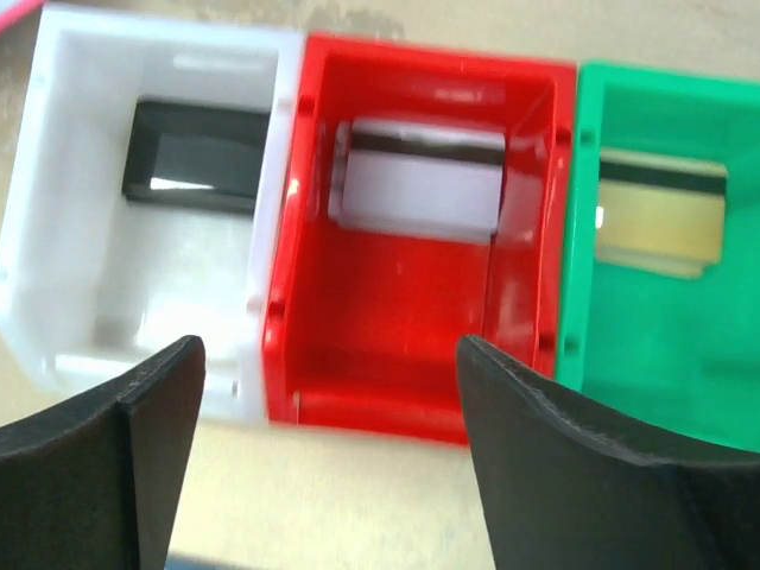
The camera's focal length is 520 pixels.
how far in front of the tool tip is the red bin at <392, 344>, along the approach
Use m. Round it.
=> 0.08m.
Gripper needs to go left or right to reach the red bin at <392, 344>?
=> Right.
